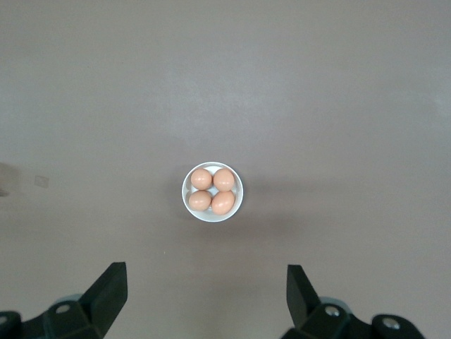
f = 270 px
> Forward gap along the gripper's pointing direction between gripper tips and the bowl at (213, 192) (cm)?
38.9
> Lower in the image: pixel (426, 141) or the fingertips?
the fingertips
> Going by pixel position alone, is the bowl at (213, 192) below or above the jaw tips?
above
